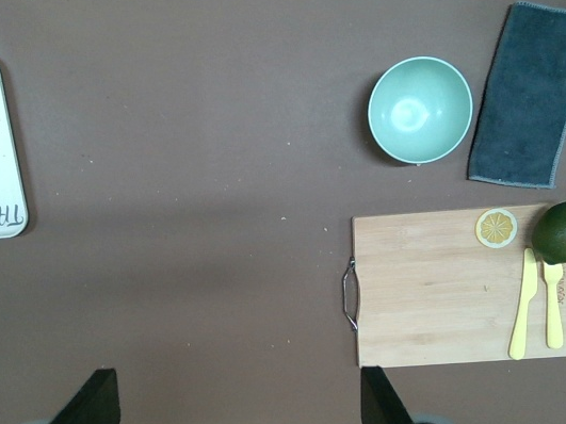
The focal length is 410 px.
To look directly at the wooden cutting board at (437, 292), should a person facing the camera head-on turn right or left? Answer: left
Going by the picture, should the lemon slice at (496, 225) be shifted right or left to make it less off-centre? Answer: left
